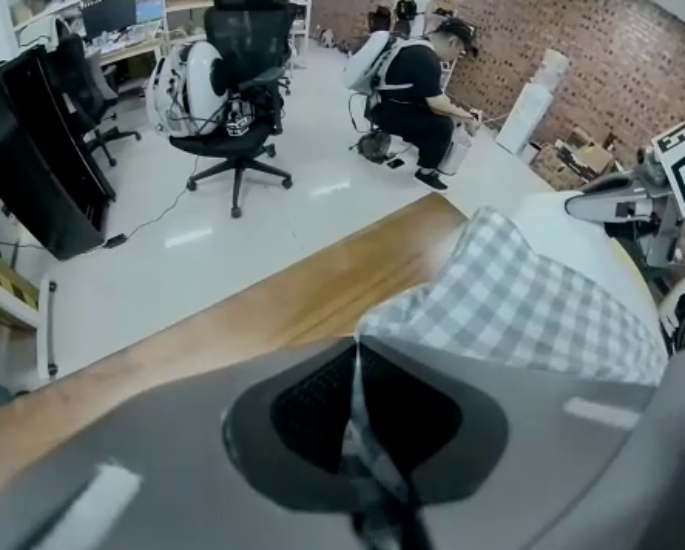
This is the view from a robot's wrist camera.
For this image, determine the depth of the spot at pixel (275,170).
1.30 m

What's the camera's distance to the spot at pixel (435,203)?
0.44 m

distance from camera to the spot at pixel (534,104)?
1.61 m

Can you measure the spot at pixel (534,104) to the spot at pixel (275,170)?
2.76 m

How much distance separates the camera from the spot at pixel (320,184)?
1.42 m

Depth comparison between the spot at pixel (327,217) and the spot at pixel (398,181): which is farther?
the spot at pixel (398,181)

